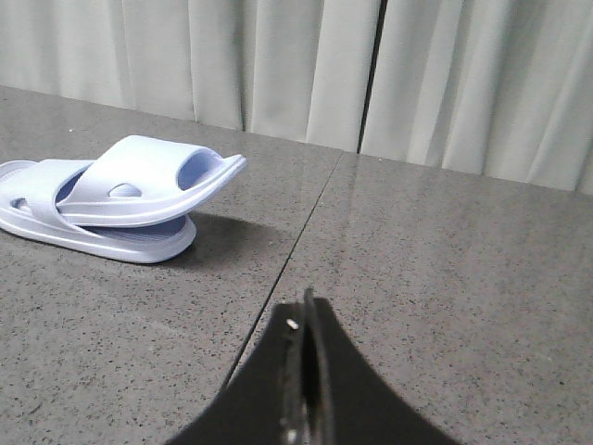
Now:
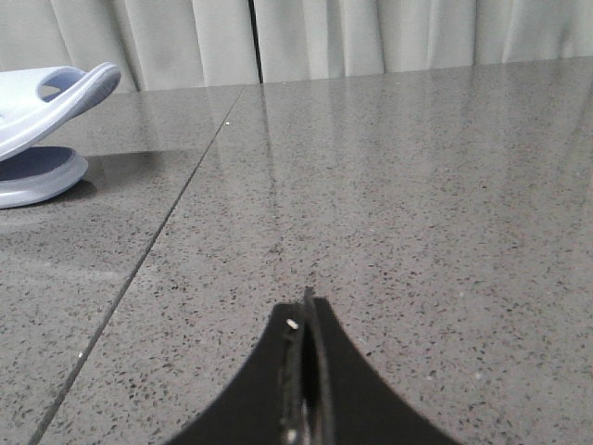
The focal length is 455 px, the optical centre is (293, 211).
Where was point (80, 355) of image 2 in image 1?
out of view
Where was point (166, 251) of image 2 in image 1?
hidden
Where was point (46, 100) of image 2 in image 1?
[182, 188]
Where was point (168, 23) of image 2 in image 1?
[287, 79]
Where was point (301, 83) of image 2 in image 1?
[396, 163]
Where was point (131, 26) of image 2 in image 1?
[253, 74]
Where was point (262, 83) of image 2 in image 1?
[359, 154]
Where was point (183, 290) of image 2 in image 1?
hidden
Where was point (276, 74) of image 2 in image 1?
[374, 148]
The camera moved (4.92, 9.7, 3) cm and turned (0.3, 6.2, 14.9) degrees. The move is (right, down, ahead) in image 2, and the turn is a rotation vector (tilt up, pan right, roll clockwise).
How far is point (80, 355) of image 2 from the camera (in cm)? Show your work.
In image 1: out of view, so can't triangulate
Depth: about 22.5 cm
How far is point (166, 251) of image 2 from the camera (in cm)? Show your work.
In image 1: hidden, so can't triangulate
Depth: about 30.1 cm
